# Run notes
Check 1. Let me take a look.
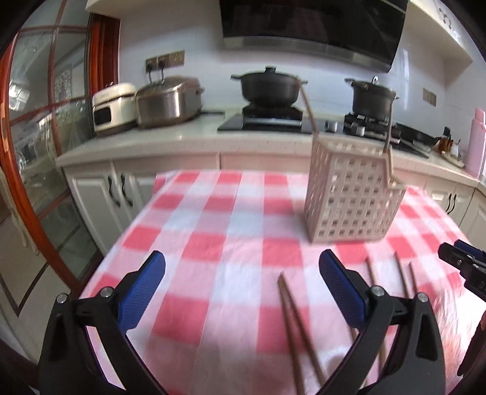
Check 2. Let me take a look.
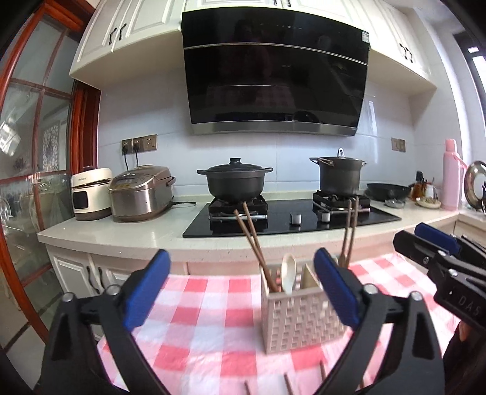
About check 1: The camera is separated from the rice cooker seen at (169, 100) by 23.5 in.
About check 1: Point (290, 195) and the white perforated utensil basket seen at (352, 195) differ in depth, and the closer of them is the white perforated utensil basket seen at (352, 195).
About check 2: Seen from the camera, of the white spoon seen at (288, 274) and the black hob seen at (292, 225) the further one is the black hob.
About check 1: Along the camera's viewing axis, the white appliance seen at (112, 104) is 23.9 in out.
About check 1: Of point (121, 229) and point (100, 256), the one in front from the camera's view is point (121, 229).
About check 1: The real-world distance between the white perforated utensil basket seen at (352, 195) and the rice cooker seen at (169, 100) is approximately 26.6 in.
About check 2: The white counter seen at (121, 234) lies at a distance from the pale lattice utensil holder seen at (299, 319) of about 23.3 in.
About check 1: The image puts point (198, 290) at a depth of 8.0 in.
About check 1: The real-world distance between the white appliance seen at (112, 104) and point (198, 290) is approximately 33.5 in.
